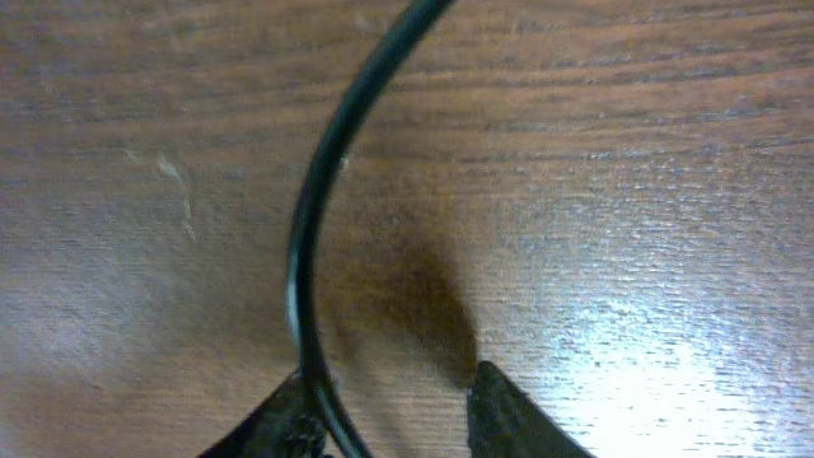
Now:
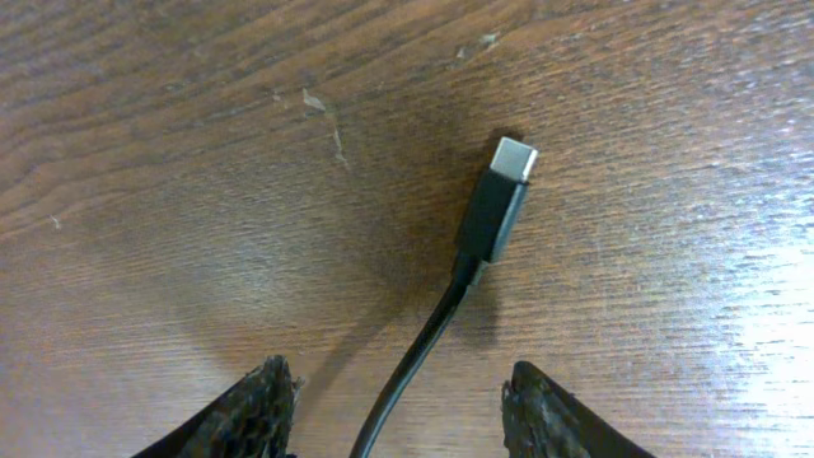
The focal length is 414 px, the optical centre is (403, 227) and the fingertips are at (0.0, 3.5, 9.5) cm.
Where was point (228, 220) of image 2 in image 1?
[39, 260]
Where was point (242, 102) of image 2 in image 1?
[88, 145]
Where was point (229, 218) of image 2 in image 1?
[42, 257]
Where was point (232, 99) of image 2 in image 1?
[76, 139]
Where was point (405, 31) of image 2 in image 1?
[270, 129]
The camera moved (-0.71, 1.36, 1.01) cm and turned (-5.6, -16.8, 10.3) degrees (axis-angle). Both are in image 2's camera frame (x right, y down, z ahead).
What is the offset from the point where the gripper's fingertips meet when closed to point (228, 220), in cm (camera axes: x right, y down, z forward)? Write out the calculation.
Same point in image 1: (39, 260)
Lens distortion: small
Without the rotation = (39, 260) rotated by (5.6, 16.8, -10.3) degrees = (221, 260)
Shift in y = 260 - 220 = 40 px
Pixels from centre = 260 - 227 = 33 px
Depth = (focal length · move down - pixels from centre · move ahead) / shift = (414 · 1.36 - 33 · 1.01) / 40 = (563.04 - 33.33) / 40 = 529.71 / 40 = 13.2 cm
Right of the camera = (x - centre x) · depth / focal length = (228 - 403) · 13.2 / 414 = -5.6 cm
Down from the camera = (y - centre y) · depth / focal length = (220 - 227) · 13.2 / 414 = -0.2 cm
From the fingertips = (right, down, depth) - fingertips = (-5.6, -0.2, 13.2) - (0.0, 3.5, 9.5) = (-5.6, -3.7, 3.7) cm
If I closed now, would that point be between the fingertips? no
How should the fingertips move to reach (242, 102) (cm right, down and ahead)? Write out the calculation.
Same point in image 1: (88, 145)
Lens distortion: small
Without the rotation = (88, 145) rotated by (5.6, 16.8, -10.3) degrees = (234, 158)
Shift in y = 158 - 102 = 56 px
Pixels from centre = 158 - 227 = -69 px
Depth = (focal length · move down - pixels from centre · move ahead) / shift = (414 · 1.36 - (-69) · 1.01) / 56 = (563.04 - (-69.69)) / 56 = 632.73 / 56 = 11.3 cm
Right of the camera = (x - centre x) · depth / focal length = (242 - 403) · 11.3 / 414 = -4.4 cm
Down from the camera = (y - centre y) · depth / focal length = (102 - 227) · 11.3 / 414 = -3.4 cm
From the fingertips = (right, down, depth) - fingertips = (-4.4, -3.4, 11.3) - (0.0, 3.5, 9.5) = (-4.4, -6.9, 1.8) cm
If I closed now, would that point be between the fingertips? no
